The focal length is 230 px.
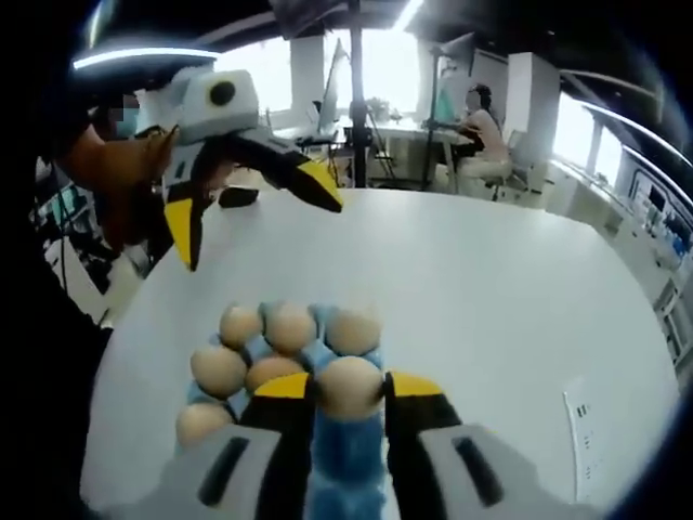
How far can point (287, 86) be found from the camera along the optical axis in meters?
2.73

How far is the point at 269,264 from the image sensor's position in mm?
288

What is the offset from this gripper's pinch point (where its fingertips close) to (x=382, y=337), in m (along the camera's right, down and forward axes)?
(0.020, 0.011, 0.079)

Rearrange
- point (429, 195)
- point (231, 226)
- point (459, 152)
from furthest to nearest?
point (459, 152) > point (429, 195) > point (231, 226)

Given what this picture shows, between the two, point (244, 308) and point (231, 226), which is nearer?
point (244, 308)

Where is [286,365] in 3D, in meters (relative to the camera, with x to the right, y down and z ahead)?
(-0.042, 0.065, 0.138)

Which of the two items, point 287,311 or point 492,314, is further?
point 492,314

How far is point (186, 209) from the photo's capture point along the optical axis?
11.8 centimetres

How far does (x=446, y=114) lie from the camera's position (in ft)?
3.96

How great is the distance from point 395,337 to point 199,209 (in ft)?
0.66

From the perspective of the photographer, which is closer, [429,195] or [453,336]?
[453,336]

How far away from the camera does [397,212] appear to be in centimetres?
40.0

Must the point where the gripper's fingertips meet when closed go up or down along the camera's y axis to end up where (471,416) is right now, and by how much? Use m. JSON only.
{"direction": "down", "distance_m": 0.070}

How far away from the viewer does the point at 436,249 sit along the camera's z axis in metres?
0.32

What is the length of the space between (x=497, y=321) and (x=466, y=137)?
1992 mm

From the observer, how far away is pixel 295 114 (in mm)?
3030

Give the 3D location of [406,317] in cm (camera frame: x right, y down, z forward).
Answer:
(5.8, 5.2, 22.4)

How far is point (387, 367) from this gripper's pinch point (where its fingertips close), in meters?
0.07

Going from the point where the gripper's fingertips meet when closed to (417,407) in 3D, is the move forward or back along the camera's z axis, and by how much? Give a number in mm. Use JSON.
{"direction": "back", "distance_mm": 57}

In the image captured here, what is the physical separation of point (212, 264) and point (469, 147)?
90.44 inches

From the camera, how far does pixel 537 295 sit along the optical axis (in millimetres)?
240

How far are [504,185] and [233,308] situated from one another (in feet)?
7.13

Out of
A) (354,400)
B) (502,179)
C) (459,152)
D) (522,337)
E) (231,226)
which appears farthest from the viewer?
(459,152)

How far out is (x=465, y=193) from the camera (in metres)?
1.81

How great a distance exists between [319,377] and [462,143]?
2060 mm

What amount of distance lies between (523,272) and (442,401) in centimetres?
31.2

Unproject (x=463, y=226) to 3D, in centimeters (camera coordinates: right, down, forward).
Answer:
(20.5, -7.3, 36.9)
